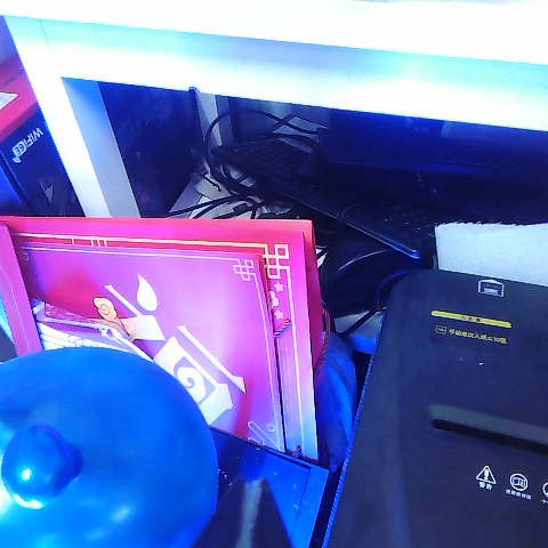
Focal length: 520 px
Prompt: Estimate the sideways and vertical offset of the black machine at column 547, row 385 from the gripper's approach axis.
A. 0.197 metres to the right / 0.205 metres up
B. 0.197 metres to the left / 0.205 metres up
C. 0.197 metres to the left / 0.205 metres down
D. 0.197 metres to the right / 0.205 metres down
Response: D.

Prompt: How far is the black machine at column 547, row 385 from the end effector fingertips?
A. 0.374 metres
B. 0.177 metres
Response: A.

